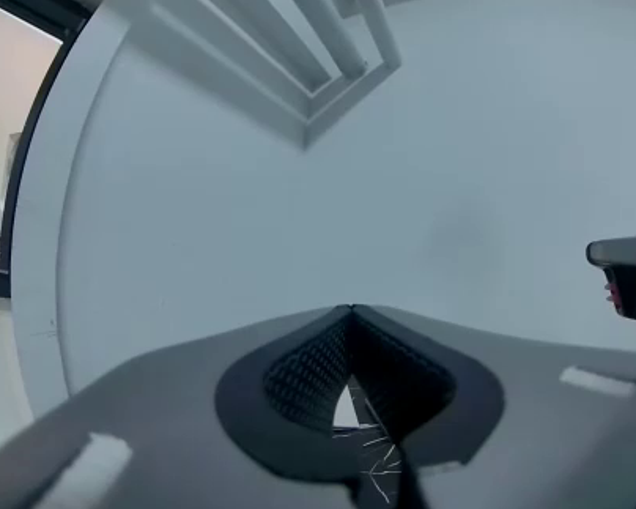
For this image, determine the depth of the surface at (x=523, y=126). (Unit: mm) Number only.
637

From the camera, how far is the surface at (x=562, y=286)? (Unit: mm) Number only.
616

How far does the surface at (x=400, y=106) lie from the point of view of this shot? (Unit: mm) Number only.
908

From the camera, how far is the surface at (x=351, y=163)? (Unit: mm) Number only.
1050

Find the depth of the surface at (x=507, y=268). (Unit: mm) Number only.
729

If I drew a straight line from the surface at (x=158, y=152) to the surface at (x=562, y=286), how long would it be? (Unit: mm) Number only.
1403

